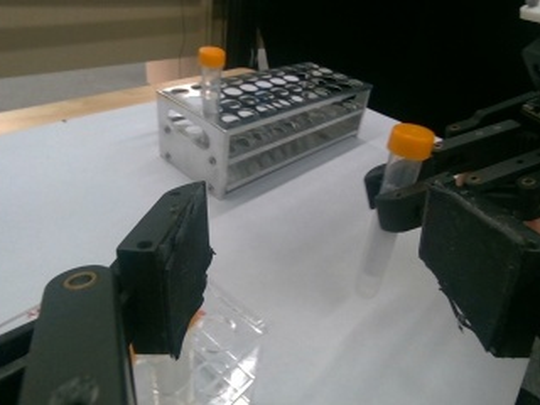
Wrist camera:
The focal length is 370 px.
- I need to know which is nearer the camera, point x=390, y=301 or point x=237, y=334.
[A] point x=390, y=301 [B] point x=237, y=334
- [B]
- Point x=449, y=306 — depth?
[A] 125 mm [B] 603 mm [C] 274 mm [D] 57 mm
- [C]
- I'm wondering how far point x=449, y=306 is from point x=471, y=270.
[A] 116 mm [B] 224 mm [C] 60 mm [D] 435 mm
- [B]
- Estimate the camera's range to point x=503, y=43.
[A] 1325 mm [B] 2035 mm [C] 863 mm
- [C]
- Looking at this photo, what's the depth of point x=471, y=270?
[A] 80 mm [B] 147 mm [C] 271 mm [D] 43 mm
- [A]
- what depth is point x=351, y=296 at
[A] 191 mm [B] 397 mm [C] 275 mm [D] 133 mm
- [C]
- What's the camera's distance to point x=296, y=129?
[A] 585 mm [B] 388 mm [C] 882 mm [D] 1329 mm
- [B]
